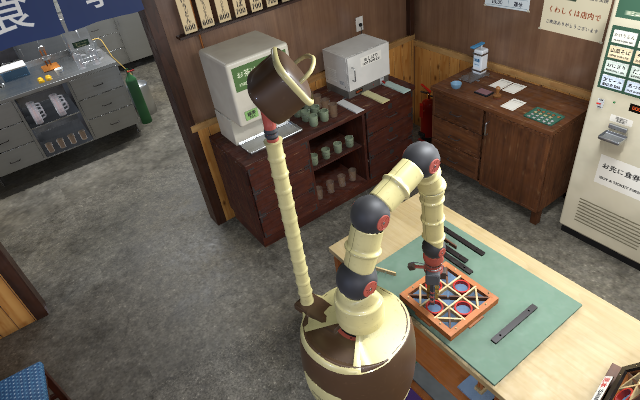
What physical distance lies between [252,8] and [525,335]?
253.0 cm

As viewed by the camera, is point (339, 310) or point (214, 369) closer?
point (339, 310)

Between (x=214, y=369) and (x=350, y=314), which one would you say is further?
(x=214, y=369)

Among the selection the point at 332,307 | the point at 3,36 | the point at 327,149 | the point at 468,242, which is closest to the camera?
the point at 332,307

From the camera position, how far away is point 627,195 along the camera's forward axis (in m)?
2.752

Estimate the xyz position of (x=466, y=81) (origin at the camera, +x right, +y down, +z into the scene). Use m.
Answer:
(1.093, -0.884, 3.515)

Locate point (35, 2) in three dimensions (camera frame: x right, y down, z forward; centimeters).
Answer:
(-146.0, -101.4, 241.9)

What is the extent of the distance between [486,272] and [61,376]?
8.357 feet

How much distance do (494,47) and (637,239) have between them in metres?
1.654

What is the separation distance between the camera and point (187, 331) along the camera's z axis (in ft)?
9.861

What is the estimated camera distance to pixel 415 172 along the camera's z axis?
1339mm

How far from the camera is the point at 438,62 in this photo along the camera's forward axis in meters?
4.031

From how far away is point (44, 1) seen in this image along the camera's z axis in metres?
2.439

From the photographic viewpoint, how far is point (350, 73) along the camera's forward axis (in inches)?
134.42

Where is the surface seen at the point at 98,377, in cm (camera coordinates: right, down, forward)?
(-132.5, 106.2, 282.0)

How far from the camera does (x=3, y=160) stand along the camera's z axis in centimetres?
455.5

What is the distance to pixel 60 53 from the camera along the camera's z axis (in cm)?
504.3

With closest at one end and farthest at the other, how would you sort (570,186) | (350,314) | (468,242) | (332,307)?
1. (350,314)
2. (332,307)
3. (468,242)
4. (570,186)

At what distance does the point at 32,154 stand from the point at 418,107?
382.6 cm

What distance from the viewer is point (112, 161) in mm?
4828

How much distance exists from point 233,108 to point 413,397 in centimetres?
194.0

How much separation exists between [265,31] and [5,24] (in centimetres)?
154.3

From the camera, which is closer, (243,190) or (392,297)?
(392,297)
